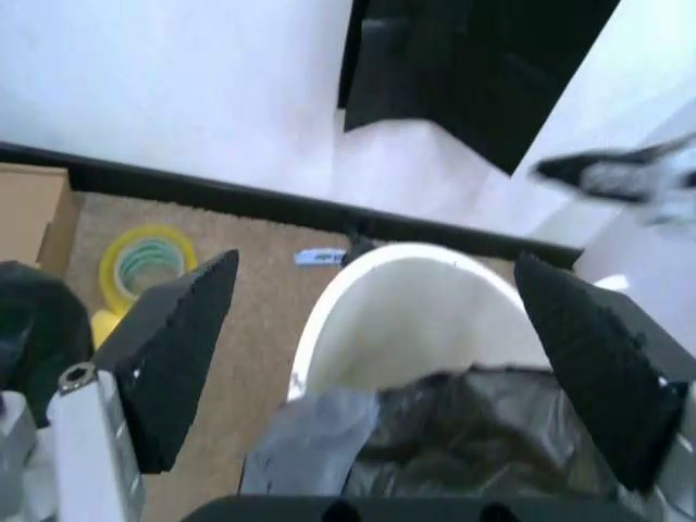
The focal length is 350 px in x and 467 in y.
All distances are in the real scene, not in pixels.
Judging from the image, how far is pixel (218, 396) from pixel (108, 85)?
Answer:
34.5 cm
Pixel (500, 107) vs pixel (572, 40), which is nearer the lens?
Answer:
pixel (572, 40)
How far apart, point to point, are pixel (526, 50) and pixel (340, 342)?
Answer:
36.6 cm
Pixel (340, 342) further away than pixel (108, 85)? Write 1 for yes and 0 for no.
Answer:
0
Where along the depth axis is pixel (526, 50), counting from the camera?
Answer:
44.5 cm
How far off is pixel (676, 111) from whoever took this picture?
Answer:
58.8 cm
